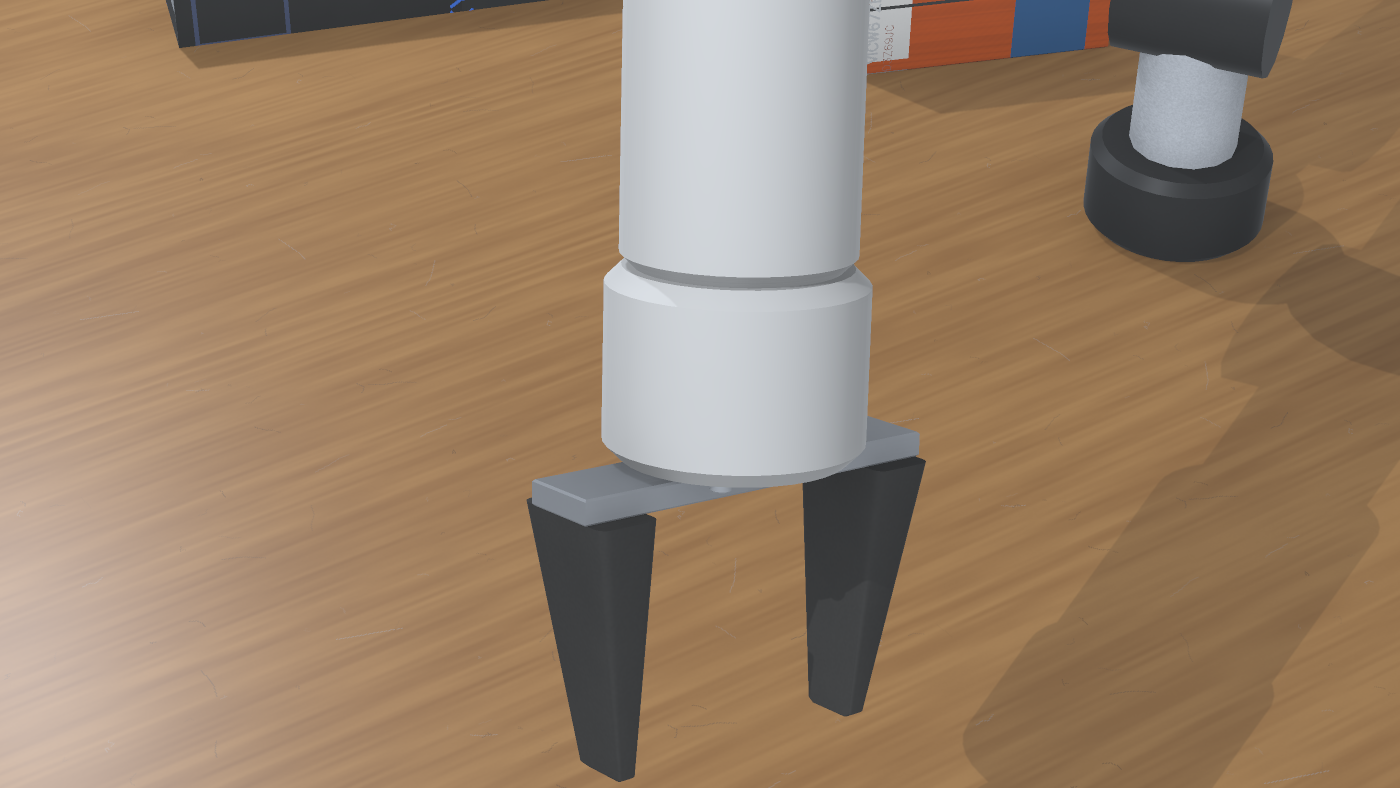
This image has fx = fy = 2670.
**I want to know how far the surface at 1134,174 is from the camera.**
0.998 m

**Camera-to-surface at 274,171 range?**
1.054 m

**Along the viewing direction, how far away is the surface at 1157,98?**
0.989 m

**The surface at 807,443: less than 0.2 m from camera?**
nope

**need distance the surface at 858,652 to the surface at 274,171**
0.495 m

